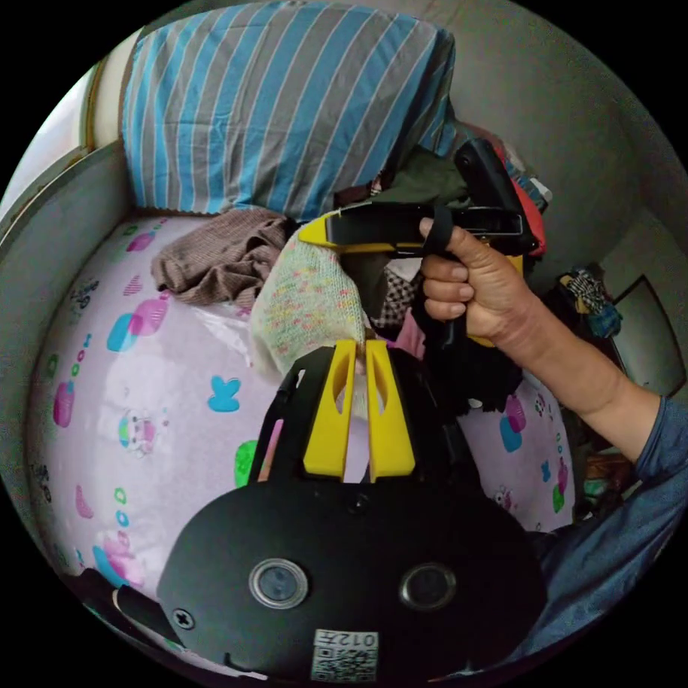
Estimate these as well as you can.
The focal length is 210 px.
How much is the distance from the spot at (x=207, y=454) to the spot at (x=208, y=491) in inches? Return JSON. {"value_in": 2.7}
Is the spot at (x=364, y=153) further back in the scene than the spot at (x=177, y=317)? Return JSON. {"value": true}
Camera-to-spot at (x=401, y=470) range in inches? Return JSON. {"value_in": 2.4}
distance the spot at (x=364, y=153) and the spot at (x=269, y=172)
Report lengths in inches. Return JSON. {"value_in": 12.5}
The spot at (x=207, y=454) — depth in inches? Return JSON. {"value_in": 11.8}
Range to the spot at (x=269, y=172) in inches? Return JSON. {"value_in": 21.5}
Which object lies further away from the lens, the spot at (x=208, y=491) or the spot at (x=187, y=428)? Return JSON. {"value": "spot at (x=187, y=428)"}
